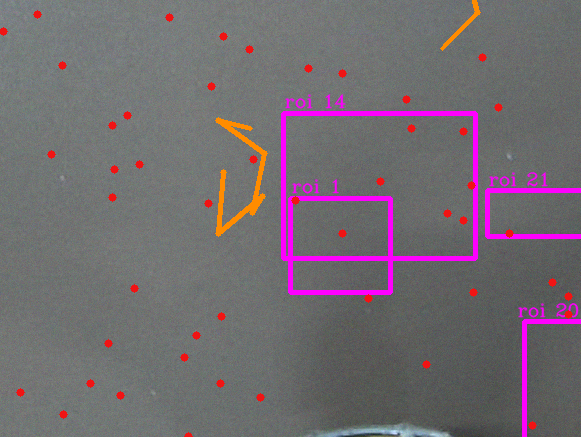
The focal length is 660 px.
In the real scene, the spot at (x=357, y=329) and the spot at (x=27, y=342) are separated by 3.7 inches, point to point.
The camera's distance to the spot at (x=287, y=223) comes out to 7.3 inches.
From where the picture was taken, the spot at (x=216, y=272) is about 7.5 inches away.
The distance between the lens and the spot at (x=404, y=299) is 7.2 inches.
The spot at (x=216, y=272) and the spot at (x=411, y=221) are 2.2 inches apart.
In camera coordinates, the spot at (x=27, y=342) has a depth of 7.9 inches.
